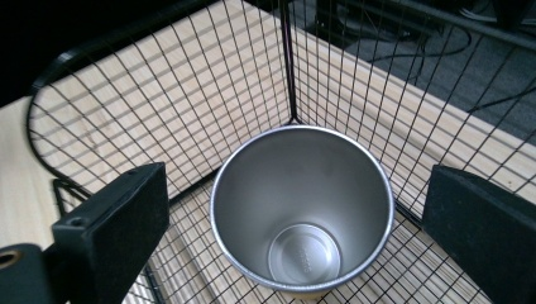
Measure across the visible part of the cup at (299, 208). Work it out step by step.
Physical size ~ 8.2 cm
Opposite edges: (210, 208), (393, 208)
Size in pixels = 393 - 210 = 183 px
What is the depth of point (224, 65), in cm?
38.5
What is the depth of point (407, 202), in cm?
23.4
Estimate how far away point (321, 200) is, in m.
0.184
